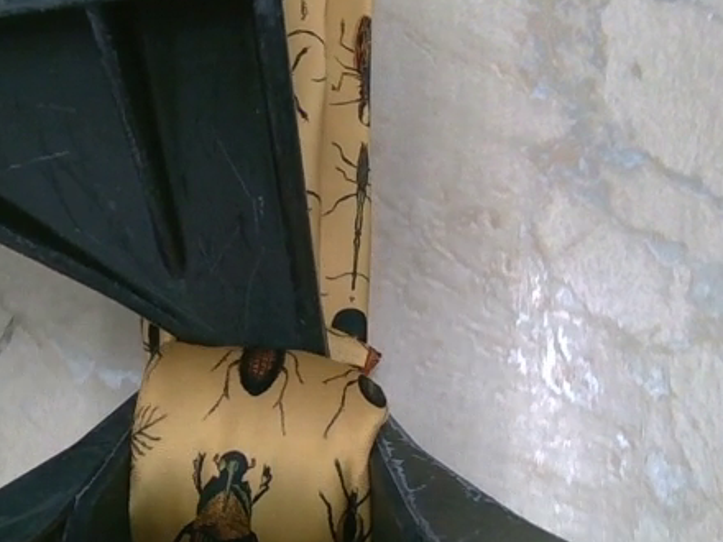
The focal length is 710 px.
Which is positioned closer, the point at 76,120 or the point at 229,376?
the point at 76,120

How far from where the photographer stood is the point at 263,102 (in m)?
0.10

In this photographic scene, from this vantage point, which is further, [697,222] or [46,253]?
[697,222]

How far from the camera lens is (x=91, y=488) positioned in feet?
0.29

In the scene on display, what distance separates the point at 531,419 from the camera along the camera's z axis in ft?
0.53

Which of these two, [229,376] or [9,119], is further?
[229,376]

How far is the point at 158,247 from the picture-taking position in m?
0.11

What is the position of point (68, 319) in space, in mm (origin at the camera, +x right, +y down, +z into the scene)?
(-68, 11, 157)

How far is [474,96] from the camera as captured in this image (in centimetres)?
18.8

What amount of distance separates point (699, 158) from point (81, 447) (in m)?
0.16

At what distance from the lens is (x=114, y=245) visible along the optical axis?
0.357 feet

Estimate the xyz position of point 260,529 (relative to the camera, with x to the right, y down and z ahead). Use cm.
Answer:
(-1.6, 4.1, 11.1)

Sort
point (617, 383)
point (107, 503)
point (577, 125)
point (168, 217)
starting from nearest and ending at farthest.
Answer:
point (107, 503), point (168, 217), point (617, 383), point (577, 125)

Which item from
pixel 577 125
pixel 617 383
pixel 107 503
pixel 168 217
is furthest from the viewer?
pixel 577 125

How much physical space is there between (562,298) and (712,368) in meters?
0.04

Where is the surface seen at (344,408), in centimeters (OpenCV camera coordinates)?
(-0.3, 2.3, 11.9)

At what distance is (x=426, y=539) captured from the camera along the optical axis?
75 millimetres

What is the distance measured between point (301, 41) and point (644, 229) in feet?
0.31

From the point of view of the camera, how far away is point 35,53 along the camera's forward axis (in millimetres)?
91

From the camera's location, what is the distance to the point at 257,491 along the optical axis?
11.2 centimetres

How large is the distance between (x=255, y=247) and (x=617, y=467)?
0.326ft

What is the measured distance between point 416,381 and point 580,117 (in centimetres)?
8.3
